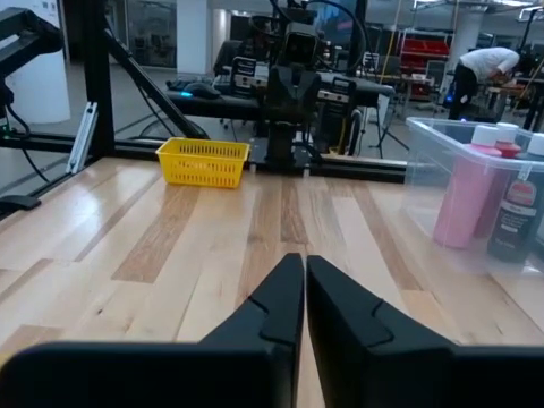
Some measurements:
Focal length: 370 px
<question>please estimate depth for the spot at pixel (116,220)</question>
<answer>50.0 cm</answer>
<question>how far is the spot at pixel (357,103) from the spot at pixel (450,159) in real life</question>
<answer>83.4 cm</answer>
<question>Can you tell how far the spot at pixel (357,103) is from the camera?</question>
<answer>124.1 cm</answer>
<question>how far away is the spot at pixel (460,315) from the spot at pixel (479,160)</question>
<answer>16.3 cm</answer>
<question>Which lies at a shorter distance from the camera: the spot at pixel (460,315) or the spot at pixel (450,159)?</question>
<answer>the spot at pixel (460,315)</answer>
